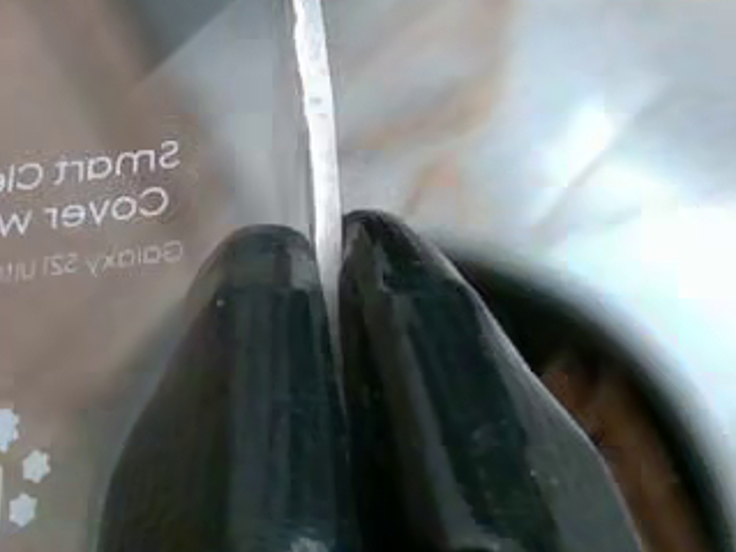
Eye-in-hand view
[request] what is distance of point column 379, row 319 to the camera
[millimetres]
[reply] 76 mm
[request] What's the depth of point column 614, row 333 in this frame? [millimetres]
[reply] 467 mm
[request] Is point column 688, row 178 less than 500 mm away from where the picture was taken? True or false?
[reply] false
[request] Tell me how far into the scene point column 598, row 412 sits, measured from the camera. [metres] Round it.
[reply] 0.47 m
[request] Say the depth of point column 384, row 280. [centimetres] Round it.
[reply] 8 cm
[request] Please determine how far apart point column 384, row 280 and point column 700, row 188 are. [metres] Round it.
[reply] 0.82 m
